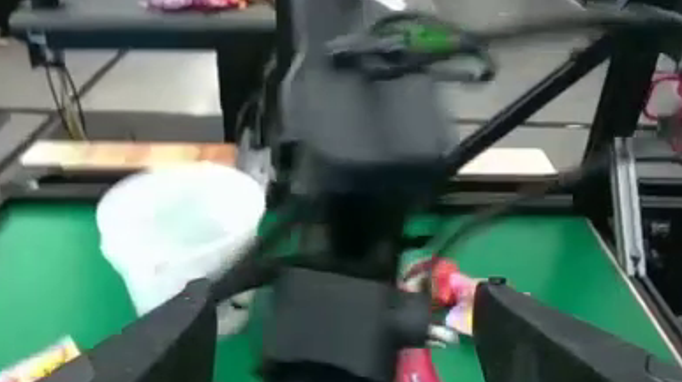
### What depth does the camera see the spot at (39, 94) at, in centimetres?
Roughly 318.6 cm from the viewpoint.

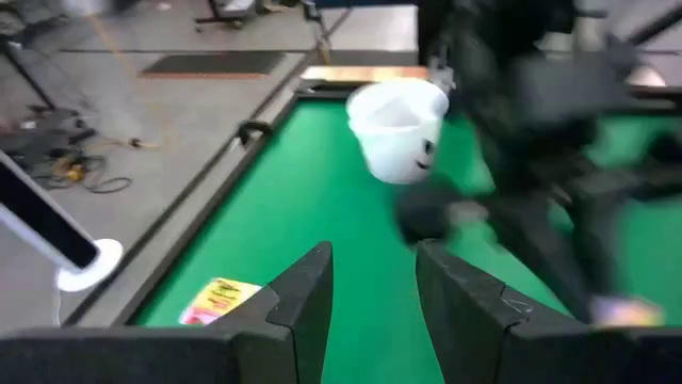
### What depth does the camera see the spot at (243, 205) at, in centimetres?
Roughly 57.9 cm from the viewpoint.

